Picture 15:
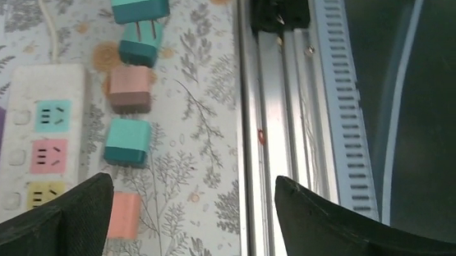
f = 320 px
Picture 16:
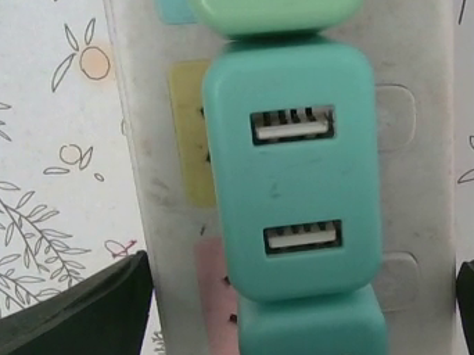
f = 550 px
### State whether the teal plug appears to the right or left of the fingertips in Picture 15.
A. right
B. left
B

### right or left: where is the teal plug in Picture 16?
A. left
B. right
B

